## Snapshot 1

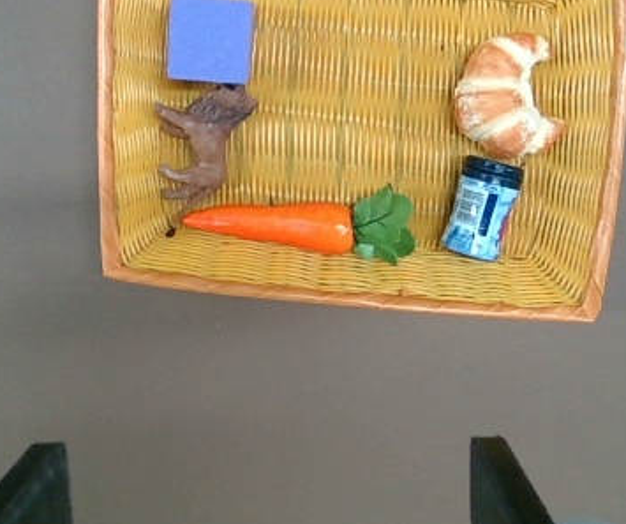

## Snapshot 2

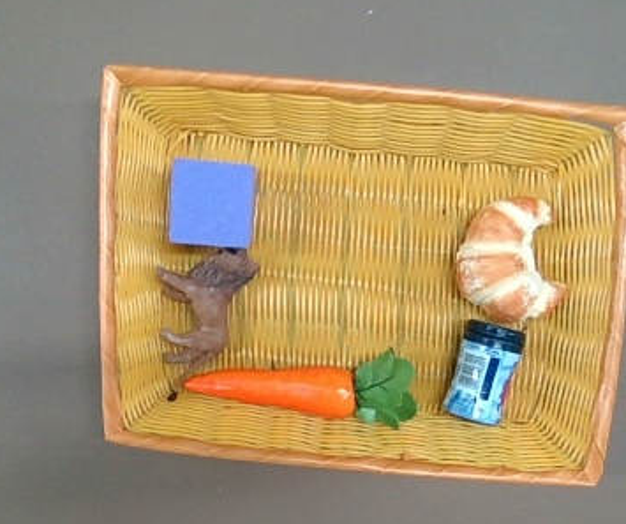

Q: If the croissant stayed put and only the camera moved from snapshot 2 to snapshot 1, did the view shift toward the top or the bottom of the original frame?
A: the bottom
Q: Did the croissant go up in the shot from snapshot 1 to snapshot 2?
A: no
